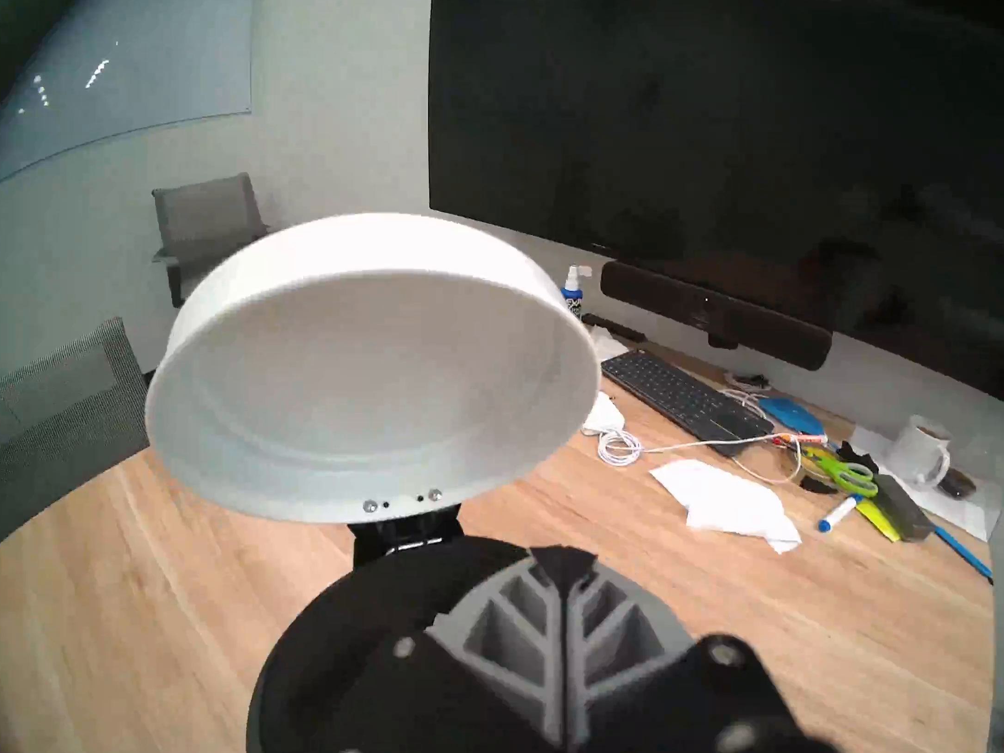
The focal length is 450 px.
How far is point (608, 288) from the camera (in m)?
0.95
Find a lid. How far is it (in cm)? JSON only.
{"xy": [390, 360], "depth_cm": 19.7}
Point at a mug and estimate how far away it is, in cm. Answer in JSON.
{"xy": [918, 455], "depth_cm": 70.7}
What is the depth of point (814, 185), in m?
0.64
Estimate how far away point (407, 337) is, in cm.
18.5
